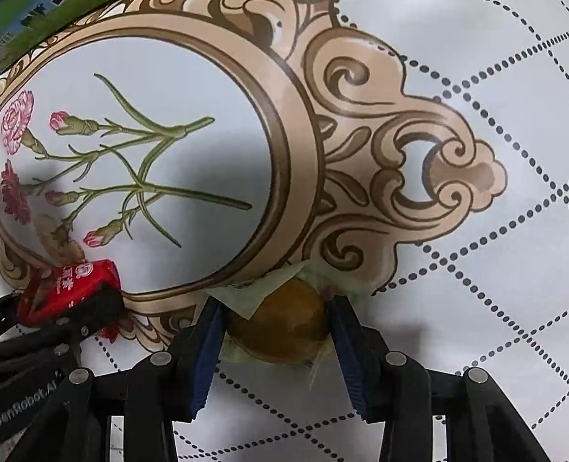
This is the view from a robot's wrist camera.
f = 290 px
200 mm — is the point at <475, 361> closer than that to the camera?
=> yes
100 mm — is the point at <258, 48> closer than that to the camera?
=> yes
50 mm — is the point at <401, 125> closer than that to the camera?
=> no
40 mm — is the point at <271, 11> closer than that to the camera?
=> no
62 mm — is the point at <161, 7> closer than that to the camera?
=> no
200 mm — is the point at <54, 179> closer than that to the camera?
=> yes
